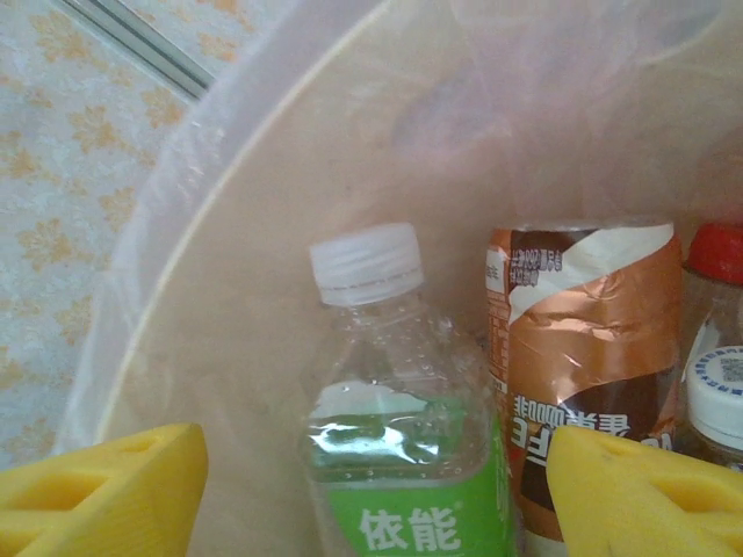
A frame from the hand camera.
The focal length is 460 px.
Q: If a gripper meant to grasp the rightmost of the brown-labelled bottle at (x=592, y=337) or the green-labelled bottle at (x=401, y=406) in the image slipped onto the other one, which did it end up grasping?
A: the green-labelled bottle
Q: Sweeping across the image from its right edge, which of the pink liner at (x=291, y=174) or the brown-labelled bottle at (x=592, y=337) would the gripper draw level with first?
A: the brown-labelled bottle
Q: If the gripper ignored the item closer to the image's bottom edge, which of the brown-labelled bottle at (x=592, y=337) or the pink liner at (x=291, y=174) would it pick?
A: the pink liner
